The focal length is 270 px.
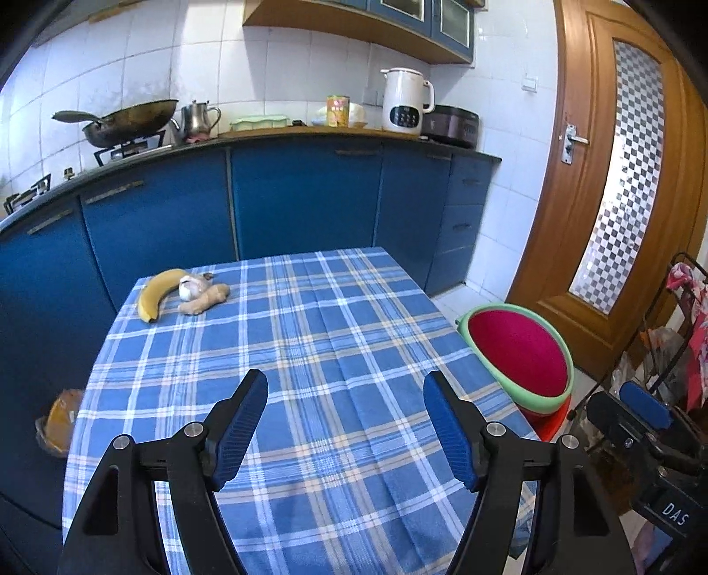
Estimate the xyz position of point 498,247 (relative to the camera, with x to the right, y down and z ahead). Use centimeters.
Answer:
(81.7, -29.3, 129.9)

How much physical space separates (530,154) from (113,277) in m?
1.652

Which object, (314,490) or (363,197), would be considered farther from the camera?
(363,197)

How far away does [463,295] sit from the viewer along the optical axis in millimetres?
1465

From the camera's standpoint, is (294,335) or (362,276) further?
(362,276)

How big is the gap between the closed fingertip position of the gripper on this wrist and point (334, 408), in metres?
0.164

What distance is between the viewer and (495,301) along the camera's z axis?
141.3 centimetres

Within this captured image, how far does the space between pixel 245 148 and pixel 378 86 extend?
0.994m

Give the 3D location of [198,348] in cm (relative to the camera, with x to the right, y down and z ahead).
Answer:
(-20.2, 6.3, 32.5)

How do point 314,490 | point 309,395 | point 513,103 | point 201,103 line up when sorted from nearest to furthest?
point 314,490 → point 309,395 → point 201,103 → point 513,103

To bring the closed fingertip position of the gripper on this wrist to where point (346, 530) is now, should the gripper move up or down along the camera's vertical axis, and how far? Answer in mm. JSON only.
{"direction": "down", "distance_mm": 155}

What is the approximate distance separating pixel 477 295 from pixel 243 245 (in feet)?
4.307

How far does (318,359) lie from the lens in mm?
330

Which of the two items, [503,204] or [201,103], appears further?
[503,204]

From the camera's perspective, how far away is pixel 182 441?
0.063 metres

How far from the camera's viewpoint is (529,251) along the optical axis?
41.68 inches

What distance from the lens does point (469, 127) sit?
104.0cm

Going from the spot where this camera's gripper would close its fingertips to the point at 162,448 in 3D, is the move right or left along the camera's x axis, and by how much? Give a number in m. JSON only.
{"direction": "left", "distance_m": 0.060}

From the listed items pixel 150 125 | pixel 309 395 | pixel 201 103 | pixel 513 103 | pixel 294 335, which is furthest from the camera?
pixel 513 103

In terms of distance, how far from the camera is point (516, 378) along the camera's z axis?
50.5 cm

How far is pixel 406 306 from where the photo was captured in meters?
0.431

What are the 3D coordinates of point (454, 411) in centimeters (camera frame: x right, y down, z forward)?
(3.7, 3.8, 8.5)

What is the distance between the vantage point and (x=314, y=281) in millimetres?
475

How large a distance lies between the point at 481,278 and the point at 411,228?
0.702 metres

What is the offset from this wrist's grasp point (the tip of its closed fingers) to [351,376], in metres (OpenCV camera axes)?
(0.004, 0.052, 0.180)

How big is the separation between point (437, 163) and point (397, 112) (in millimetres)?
255

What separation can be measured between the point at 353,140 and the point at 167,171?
0.503 m
